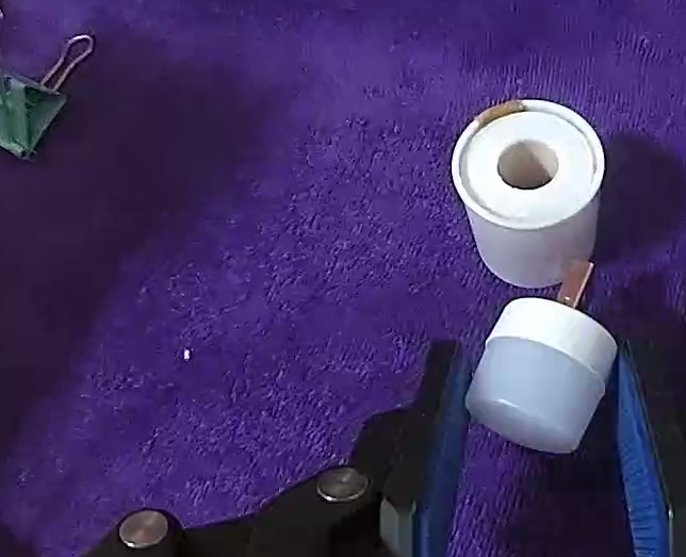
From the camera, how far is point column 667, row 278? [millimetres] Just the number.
130

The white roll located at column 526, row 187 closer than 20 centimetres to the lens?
yes

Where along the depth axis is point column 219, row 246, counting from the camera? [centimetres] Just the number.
17.3

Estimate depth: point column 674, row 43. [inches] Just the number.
5.1

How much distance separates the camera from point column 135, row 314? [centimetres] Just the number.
17.3

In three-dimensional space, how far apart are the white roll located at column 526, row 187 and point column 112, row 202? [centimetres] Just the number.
12.8

